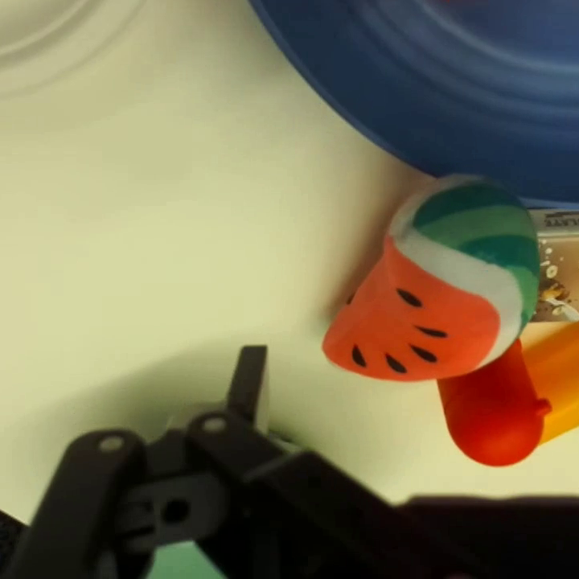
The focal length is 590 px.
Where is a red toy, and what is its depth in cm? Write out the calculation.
Pixel: (497, 422)
Opposite edges: (449, 433), (536, 392)
Size in pixels = √((536 − 449)² + (433 − 392)²) = 96 px
Actual size ≈ 4.1 cm
Distance = focal length × actual size ÷ size in pixels = 590 × 4.1 ÷ 96 = 25.2 cm
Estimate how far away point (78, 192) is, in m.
0.227
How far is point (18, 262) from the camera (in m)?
0.250
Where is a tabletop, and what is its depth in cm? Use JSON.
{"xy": [114, 264], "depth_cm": 25.1}
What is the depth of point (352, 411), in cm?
32.5
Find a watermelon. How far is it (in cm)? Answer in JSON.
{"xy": [436, 289], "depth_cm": 17.3}
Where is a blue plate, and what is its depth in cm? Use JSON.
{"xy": [517, 136], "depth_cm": 19.7}
